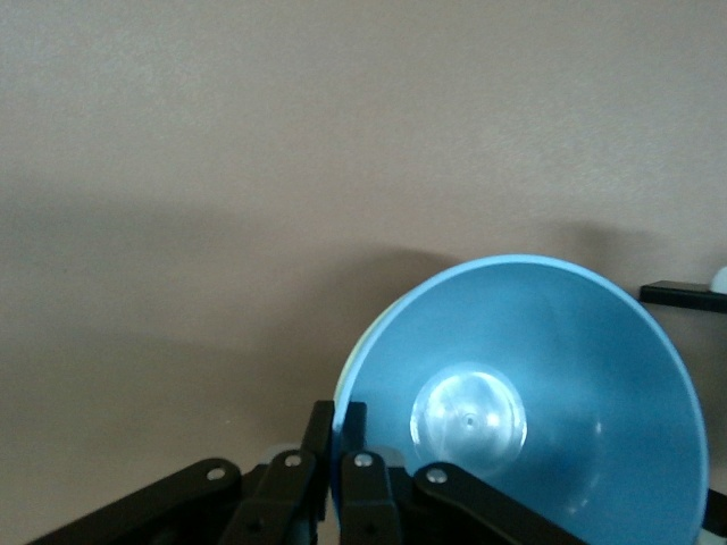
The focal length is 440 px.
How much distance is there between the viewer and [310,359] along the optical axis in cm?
22.5

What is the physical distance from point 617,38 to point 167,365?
10.52 inches

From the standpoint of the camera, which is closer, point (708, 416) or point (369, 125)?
point (369, 125)

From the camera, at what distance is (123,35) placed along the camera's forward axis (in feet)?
0.636

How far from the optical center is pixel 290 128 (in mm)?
204

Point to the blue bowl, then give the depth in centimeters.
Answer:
[545,363], 18.4 centimeters

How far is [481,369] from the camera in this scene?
0.645 feet

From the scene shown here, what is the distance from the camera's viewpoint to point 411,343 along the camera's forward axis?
17.7cm

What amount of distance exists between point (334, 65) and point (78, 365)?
19.5cm

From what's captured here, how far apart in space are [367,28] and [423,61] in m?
0.029

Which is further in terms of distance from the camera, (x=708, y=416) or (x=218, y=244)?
(x=708, y=416)

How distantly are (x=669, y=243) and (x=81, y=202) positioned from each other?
0.946 feet

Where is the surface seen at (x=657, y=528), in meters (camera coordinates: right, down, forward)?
(0.098, 0.085, 0.147)

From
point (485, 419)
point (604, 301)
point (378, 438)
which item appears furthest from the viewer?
point (485, 419)

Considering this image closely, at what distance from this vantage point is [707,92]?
0.205 metres

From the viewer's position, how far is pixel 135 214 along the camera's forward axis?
0.209 m

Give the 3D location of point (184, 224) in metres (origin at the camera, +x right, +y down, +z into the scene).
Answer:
(-0.088, -0.026, 0.210)

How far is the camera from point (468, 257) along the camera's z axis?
0.715 ft
